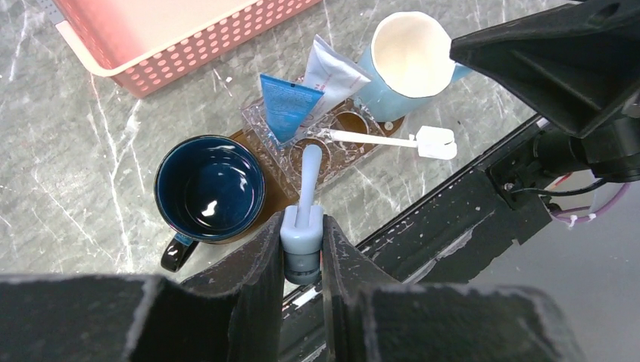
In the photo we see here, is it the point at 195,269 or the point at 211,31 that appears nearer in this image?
the point at 211,31

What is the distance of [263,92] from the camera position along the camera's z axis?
24.2cm

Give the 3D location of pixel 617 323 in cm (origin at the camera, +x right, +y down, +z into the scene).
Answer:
(41.9, 20.1, 45.6)

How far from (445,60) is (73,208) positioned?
0.41 metres

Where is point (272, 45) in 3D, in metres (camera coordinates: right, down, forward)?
(-0.060, -0.172, 0.415)

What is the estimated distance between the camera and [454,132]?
44.8 centimetres

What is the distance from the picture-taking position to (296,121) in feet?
0.91

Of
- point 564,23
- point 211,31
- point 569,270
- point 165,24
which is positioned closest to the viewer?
point 564,23

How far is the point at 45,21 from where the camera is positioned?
0.37 m

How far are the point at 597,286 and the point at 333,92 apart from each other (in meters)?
0.48

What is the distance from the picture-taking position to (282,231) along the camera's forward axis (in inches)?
4.57

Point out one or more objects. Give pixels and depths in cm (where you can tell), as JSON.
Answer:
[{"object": "lighter tube", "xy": [333, 71], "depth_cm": 23.9}, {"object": "pale toothbrush", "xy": [308, 170], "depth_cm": 14.9}, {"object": "blue toothpaste", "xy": [285, 105], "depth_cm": 25.3}, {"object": "dark-brown tray", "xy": [276, 202], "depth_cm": 36.6}, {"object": "clear dish", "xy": [302, 144]}, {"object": "dark-blue mug", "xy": [210, 189], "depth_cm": 34.4}]

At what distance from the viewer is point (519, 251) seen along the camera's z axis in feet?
1.44

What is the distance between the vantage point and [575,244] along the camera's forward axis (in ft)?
1.50

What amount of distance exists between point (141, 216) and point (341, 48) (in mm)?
321

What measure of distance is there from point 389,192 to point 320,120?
0.539 ft

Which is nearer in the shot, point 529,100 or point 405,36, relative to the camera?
point 529,100

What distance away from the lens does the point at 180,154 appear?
0.911 ft
